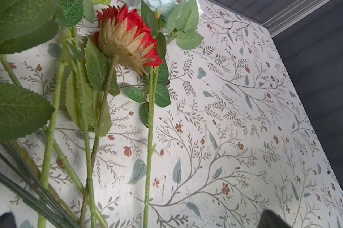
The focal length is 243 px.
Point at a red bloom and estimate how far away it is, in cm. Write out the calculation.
Position in the image: (126, 42)
Edge pixels: (103, 9), (144, 66)
Apparent span = √((144 - 103)² + (66 - 9)²) = 70 px
True span ≈ 8.2 cm
Depth = focal length × true span / apparent span = 243 × 8.2 / 70 = 28.5 cm
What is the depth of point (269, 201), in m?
0.39
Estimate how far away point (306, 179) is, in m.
0.48
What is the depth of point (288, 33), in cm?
76.1
